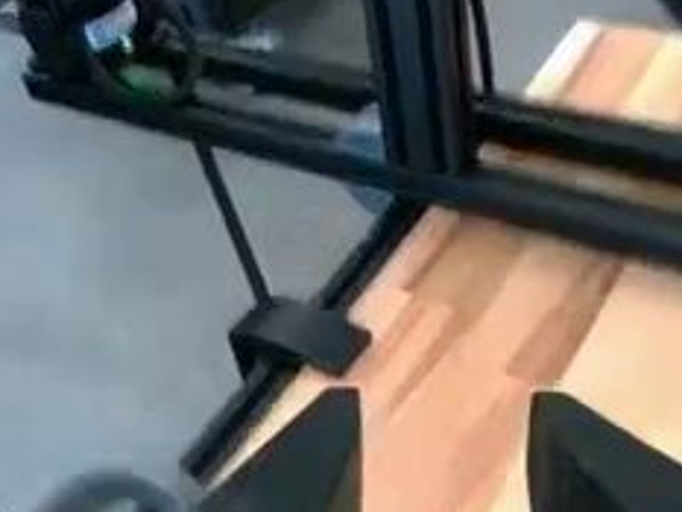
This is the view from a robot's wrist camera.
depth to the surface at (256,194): 162.8 cm.
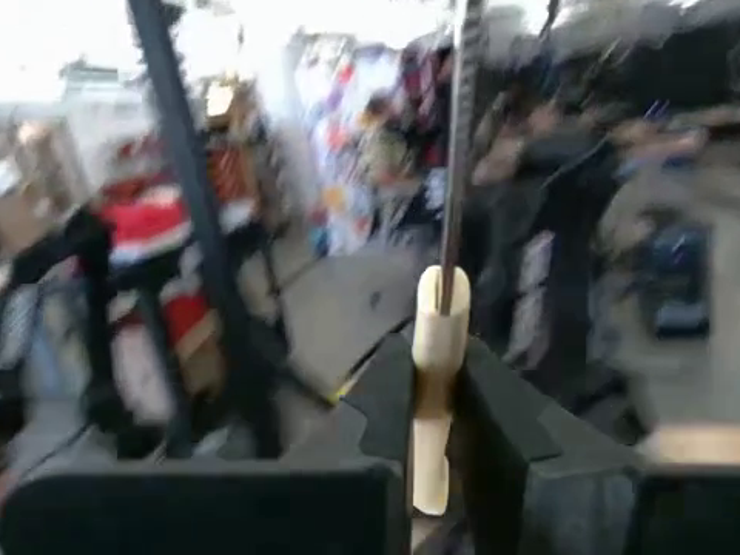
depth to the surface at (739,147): 402.5 cm.
